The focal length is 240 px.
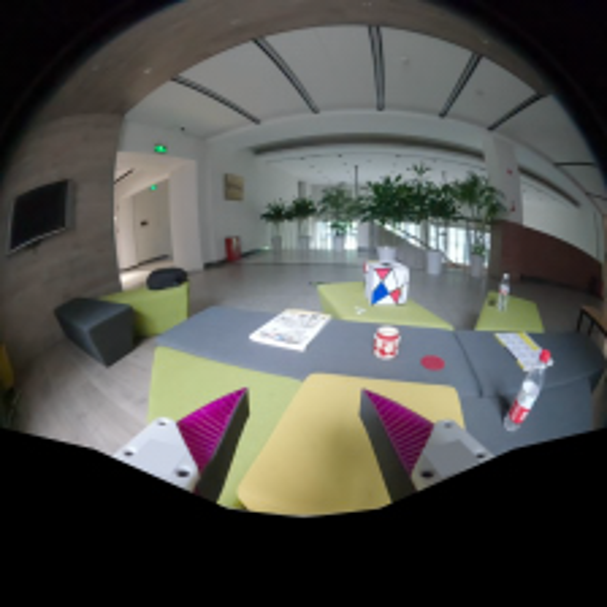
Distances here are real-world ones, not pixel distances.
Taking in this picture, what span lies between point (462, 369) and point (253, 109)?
4617mm

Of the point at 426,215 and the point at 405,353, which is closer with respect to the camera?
the point at 405,353

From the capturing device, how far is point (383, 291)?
124.4cm

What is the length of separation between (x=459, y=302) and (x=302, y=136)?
197.39 inches

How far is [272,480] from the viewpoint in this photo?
0.35m

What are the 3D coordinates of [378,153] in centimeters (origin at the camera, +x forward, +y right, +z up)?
(542.6, 207.1, 418.6)

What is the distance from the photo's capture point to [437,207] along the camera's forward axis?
332.8cm

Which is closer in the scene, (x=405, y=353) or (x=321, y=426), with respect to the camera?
(x=321, y=426)

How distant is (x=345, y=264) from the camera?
4692mm

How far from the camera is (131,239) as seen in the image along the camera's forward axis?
6.05m

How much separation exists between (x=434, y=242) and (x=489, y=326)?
15.683ft

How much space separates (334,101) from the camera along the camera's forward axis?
2.89 meters

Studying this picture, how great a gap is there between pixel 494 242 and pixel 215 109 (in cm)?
579.8

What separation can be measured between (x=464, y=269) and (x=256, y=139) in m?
5.50

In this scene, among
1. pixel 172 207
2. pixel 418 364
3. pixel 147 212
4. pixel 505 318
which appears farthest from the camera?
pixel 147 212

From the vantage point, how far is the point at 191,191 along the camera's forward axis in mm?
4197

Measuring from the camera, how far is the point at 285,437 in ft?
1.50

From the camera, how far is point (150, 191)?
5599 millimetres

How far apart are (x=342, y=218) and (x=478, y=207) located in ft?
11.80

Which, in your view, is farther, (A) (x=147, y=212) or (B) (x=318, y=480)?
(A) (x=147, y=212)

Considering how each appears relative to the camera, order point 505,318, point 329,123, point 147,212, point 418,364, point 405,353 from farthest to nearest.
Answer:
point 147,212 → point 329,123 → point 505,318 → point 405,353 → point 418,364

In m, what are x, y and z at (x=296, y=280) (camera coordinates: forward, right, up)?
(3.611, -0.110, 0.341)

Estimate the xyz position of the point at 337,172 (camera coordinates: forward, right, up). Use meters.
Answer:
(7.233, 1.150, 4.499)
